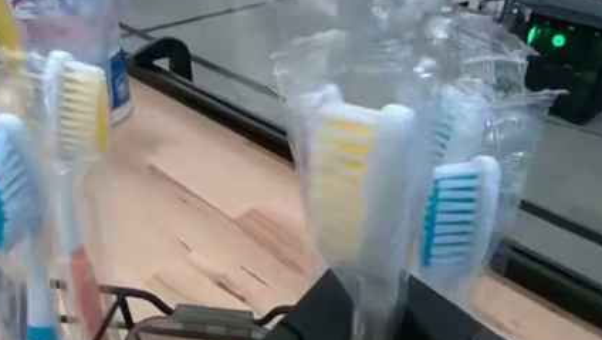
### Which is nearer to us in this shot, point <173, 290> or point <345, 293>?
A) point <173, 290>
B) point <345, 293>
B

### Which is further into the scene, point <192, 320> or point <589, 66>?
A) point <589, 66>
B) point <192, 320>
A

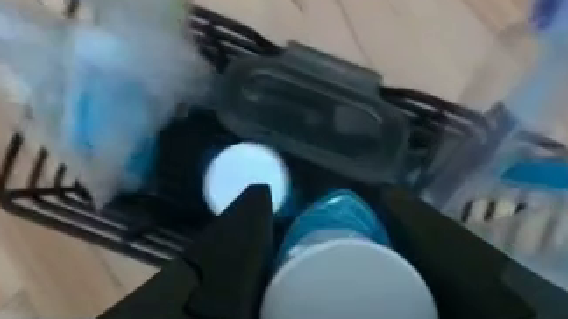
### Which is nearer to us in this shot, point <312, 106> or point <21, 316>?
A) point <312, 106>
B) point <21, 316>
A

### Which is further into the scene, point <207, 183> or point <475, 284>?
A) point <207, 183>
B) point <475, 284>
A

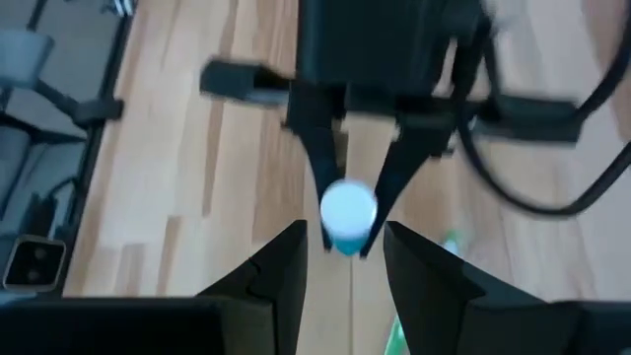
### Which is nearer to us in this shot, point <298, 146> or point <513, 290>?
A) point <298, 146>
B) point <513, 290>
B

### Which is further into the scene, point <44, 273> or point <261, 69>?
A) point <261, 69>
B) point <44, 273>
B

